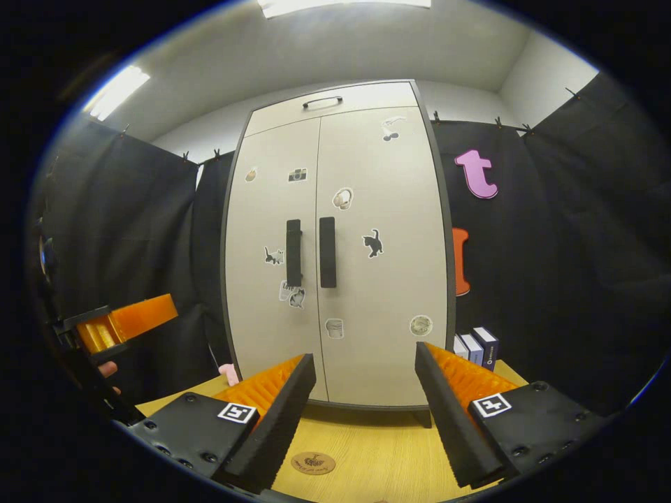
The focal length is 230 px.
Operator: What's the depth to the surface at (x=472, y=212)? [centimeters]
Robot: 81.7cm
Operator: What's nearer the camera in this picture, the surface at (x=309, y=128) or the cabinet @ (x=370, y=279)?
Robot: The cabinet @ (x=370, y=279)
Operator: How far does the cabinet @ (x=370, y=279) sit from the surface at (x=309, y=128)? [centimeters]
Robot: 46.6cm
